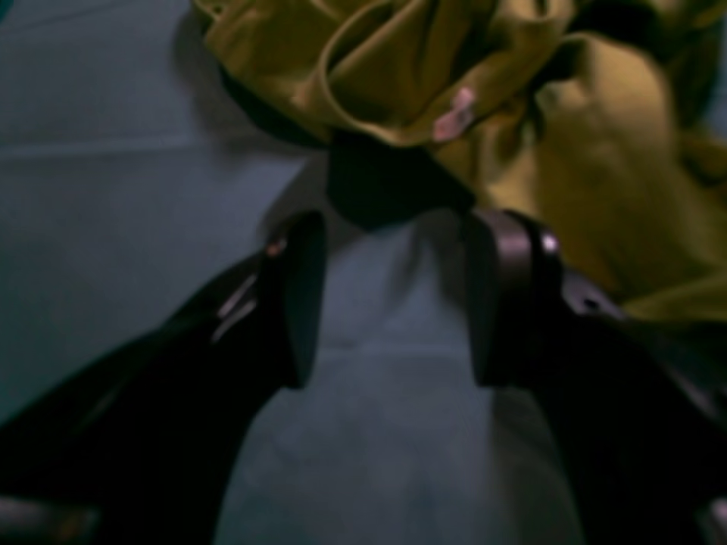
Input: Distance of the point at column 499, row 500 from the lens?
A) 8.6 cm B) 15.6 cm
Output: B
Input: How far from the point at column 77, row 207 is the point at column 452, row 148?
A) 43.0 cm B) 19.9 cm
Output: B
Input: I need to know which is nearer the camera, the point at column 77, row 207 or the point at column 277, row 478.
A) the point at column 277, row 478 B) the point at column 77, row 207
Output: A
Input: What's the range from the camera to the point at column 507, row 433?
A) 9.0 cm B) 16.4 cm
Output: B
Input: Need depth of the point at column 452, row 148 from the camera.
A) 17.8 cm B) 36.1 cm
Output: A
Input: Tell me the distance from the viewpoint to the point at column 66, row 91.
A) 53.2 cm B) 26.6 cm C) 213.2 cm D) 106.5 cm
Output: B
